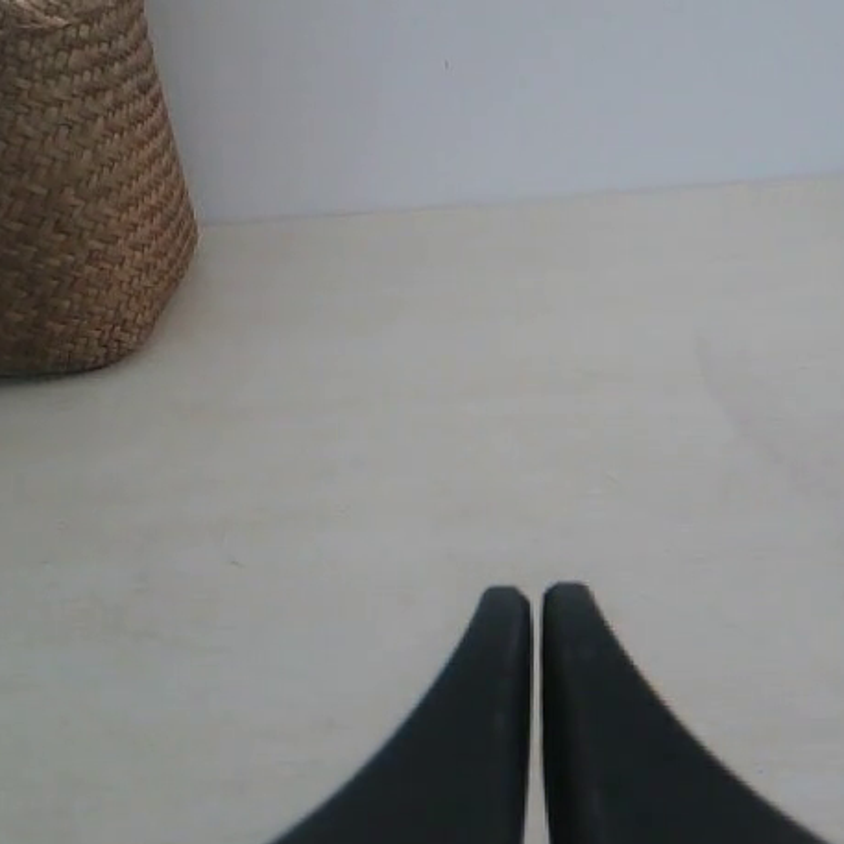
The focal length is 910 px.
Projected onto the approach axis, the distance from the fingertips to the basket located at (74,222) comes to 14 inches.
To be in line with the basket, the fingertips should slide 9 inches to the left.
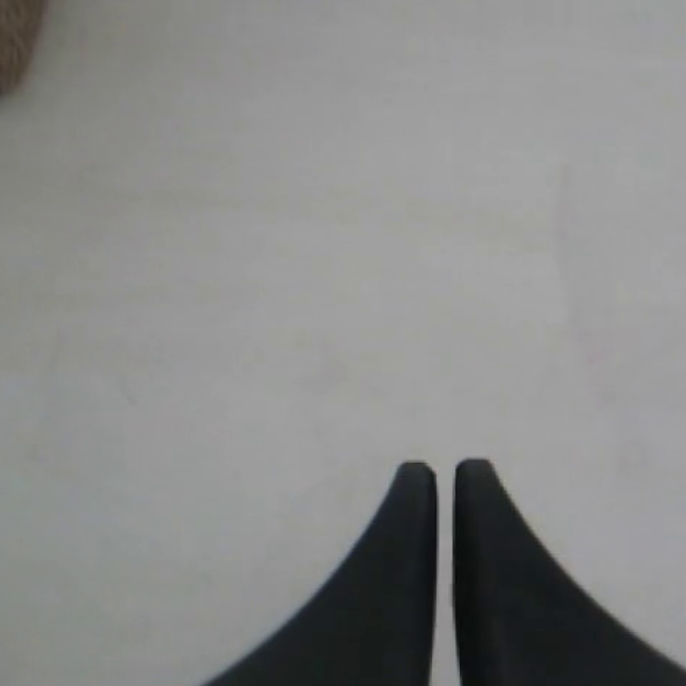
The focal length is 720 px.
Projected onto the approach axis, the distance from the fingertips to the basket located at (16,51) comes to 12 inches.
To be in line with the basket, the fingertips should slide 9 inches to the left.
